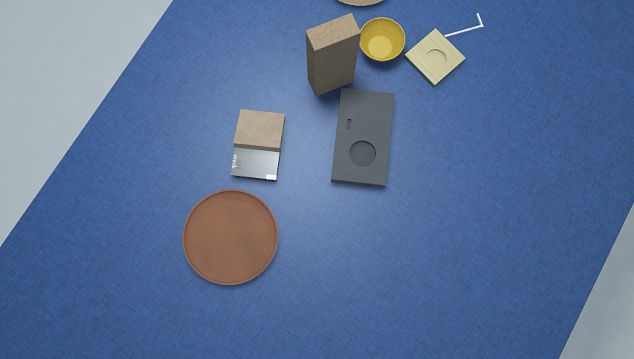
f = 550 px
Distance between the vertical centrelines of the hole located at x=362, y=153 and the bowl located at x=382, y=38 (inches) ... 8.3 in
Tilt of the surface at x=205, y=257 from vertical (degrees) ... 90 degrees
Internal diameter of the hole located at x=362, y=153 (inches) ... 1.8 in
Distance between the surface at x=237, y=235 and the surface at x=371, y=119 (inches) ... 12.2 in
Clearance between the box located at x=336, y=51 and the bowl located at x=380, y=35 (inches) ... 1.2 in
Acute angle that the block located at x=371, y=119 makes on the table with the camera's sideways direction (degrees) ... 83 degrees
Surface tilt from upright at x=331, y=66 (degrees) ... 0 degrees
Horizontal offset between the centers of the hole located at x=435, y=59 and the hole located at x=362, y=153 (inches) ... 8.9 in
